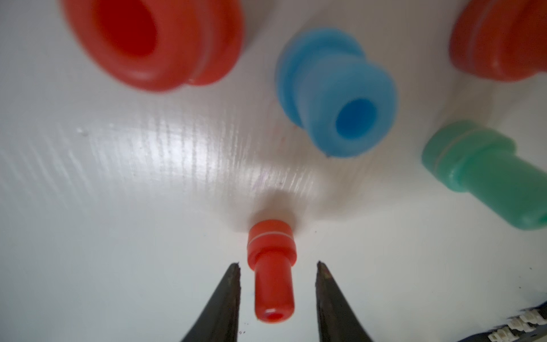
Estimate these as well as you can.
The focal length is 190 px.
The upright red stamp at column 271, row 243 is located 16 mm from the end effector's fingertips.
